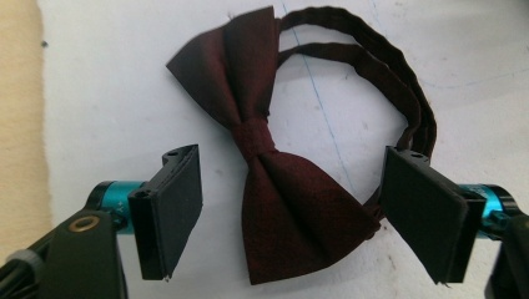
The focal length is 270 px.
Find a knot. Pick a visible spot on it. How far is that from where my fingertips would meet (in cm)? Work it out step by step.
Where the fingertips would meet: at (289, 164), depth ≈ 11.2 cm
Knot: at (250, 133), depth ≈ 10.2 cm
Ahead = object depth - fingertip depth = 10.2 - 11.2 = -1.0 cm
Right of the fingertips ≈ -1.6 cm
Down from the fingertips ≈ -1.2 cm
Distance = sqrt(ahead^2 + right^2 + down^2) = sqrt((-1.0)^2 + (-1.6)^2 + (-1.2)^2) = 2.2 cm
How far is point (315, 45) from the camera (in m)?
0.15
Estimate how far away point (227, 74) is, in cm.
10.8
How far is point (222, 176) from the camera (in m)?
0.13
